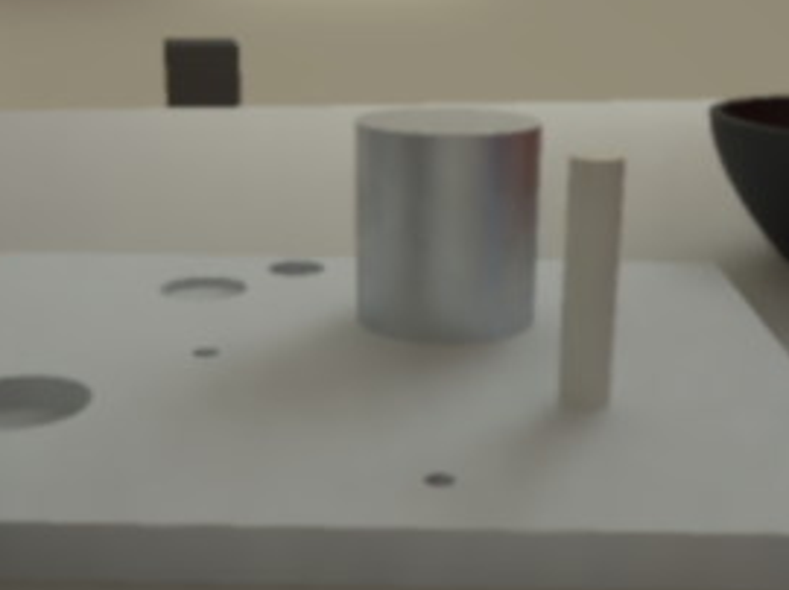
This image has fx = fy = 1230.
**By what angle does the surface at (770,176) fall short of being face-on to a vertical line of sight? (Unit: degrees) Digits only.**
65

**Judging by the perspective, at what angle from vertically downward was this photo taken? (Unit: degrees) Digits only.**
74

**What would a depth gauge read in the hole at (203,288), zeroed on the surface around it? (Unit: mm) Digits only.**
3

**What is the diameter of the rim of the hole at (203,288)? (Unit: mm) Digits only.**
24

